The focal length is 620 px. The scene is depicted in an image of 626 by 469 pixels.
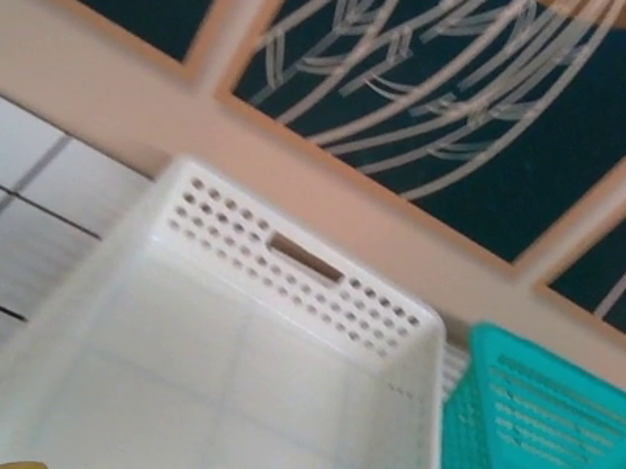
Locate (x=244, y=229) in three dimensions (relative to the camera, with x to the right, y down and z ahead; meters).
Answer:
(-0.054, -0.004, 0.500)

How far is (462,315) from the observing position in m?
0.629

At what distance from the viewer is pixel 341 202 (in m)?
0.568

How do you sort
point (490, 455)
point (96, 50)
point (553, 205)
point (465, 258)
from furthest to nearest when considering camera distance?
1. point (465, 258)
2. point (553, 205)
3. point (96, 50)
4. point (490, 455)

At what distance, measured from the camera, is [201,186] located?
0.488 metres

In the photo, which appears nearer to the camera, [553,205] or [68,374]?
[68,374]

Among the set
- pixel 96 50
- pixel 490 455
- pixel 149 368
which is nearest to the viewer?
pixel 490 455

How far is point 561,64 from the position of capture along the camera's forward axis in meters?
0.476

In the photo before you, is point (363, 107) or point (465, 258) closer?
point (363, 107)

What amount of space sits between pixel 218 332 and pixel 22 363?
153mm

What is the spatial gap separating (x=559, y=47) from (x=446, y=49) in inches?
3.38

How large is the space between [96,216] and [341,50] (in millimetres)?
234

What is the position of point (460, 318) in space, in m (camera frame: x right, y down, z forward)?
(0.154, 0.087, 0.631)

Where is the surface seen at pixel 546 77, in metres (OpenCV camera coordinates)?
(0.185, -0.124, 0.482)

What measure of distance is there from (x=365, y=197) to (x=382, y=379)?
0.163m

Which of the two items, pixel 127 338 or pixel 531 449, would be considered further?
pixel 531 449

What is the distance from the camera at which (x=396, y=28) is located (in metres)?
0.476

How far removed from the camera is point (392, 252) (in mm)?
593

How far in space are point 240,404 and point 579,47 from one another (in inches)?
14.55

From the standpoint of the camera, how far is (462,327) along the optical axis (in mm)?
638

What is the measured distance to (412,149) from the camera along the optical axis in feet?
1.740

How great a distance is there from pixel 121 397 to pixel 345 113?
281mm

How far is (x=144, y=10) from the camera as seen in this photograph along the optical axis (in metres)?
0.490
